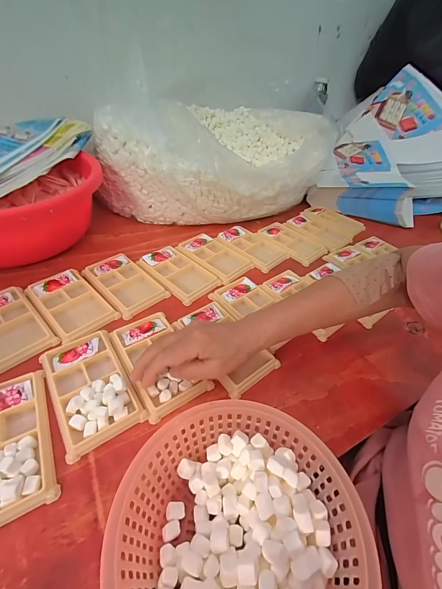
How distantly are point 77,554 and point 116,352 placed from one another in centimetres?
18.3

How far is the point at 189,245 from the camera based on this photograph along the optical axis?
20.34 inches

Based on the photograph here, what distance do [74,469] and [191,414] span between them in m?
0.125

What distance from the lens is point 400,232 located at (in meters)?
0.644

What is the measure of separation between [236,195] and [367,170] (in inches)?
16.49

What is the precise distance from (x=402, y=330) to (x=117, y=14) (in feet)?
2.943

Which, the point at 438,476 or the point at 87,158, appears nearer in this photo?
the point at 438,476

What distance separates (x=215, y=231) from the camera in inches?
22.83

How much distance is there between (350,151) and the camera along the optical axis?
2.578ft

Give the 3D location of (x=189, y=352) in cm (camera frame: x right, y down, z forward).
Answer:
(-3.3, 6.0, 28.3)

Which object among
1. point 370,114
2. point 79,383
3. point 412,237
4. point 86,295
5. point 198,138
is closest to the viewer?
point 79,383

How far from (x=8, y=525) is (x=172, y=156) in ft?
1.767

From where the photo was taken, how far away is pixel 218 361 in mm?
287

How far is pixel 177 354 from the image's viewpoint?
0.283m

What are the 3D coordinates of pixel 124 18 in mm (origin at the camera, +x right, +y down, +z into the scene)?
(-228, -652, 645)

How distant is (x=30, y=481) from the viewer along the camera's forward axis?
23.9 cm

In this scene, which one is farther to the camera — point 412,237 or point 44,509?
point 412,237

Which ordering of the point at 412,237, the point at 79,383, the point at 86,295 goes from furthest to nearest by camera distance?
the point at 412,237 > the point at 86,295 > the point at 79,383

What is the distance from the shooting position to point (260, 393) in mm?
325

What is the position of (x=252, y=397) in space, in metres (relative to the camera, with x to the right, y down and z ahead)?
(0.037, 0.121, 0.321)

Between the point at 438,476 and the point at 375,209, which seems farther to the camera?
the point at 375,209

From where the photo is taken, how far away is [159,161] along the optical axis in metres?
0.507

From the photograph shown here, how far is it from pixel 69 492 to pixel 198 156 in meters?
0.508
